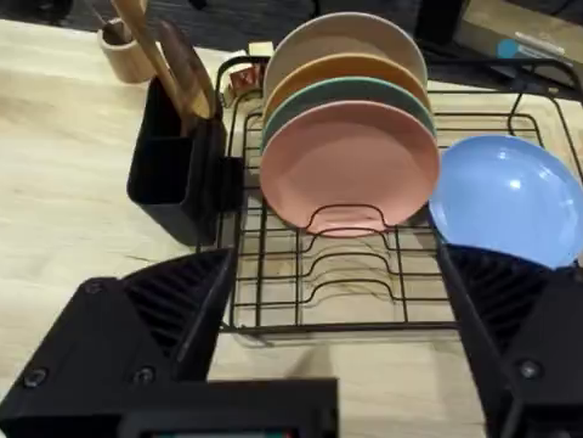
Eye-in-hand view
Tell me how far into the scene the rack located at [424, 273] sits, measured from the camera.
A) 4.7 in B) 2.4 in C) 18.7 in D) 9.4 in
C)
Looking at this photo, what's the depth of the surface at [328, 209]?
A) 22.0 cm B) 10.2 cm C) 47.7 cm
C)
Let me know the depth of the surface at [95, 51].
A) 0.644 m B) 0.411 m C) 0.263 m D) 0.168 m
A)
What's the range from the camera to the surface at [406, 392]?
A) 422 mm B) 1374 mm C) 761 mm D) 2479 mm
A)
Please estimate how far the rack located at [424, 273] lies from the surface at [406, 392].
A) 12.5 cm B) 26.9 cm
A)
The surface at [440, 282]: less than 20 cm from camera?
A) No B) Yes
A)
